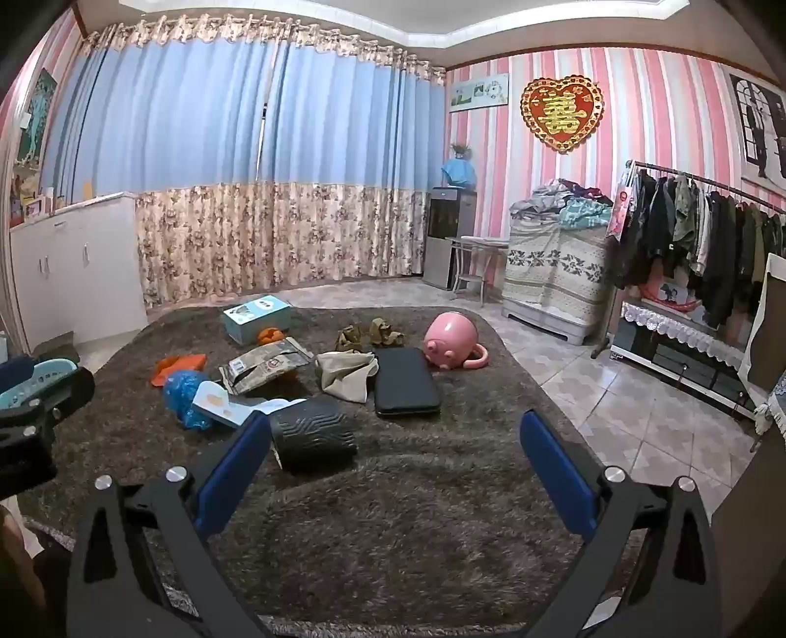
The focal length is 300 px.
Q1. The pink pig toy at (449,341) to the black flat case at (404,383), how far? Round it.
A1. about 10 centimetres

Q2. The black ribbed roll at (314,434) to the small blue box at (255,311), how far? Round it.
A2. about 33 centimetres

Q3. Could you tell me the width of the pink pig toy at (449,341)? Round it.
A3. about 9 centimetres

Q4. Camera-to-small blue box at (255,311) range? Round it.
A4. about 51 centimetres

